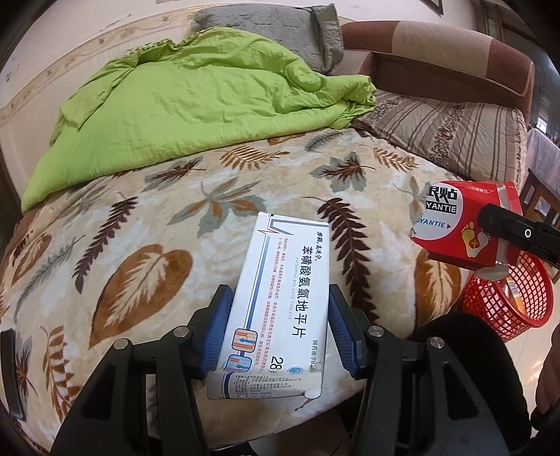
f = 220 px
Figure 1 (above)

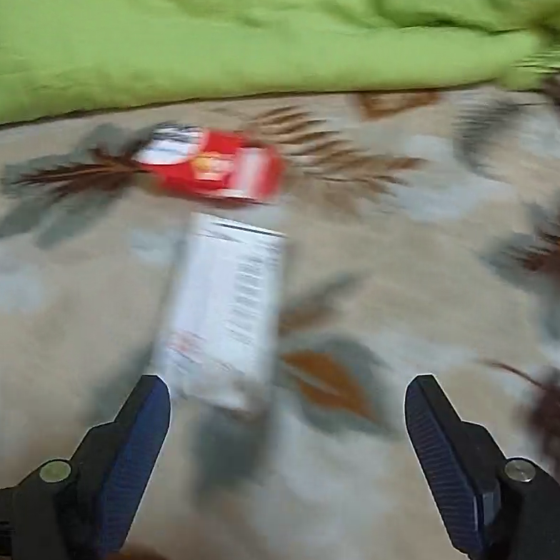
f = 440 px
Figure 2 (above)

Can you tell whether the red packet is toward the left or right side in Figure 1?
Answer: right
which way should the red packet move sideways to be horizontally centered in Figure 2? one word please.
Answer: right
